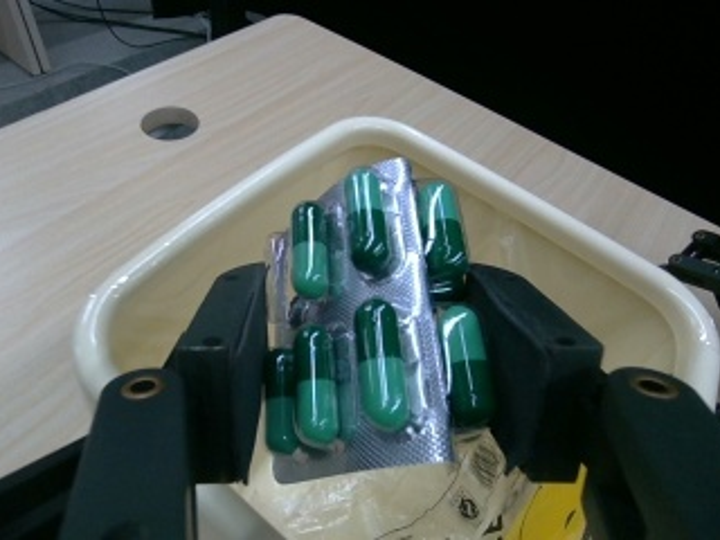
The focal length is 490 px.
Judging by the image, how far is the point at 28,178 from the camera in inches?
13.71

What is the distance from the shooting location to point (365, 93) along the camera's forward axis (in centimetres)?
49.9

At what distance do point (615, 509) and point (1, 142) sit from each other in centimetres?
46.0

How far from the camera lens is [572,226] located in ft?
0.617

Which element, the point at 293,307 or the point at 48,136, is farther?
the point at 48,136

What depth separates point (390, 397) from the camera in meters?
0.079

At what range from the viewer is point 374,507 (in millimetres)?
246

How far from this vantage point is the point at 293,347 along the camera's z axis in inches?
3.51

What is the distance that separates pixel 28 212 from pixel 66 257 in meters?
0.055

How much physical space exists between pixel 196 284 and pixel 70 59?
1754mm

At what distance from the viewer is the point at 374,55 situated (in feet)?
1.811

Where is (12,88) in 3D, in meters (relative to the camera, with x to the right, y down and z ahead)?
(-1.047, -0.547, 1.386)

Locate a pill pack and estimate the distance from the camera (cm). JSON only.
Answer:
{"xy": [370, 327], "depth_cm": 8.6}

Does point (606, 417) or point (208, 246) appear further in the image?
point (208, 246)

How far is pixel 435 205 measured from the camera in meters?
0.104

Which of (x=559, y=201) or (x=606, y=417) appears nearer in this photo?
(x=606, y=417)

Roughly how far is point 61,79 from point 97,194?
4.684 feet

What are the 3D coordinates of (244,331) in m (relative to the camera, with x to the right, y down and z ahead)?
(-0.019, 0.010, 0.078)
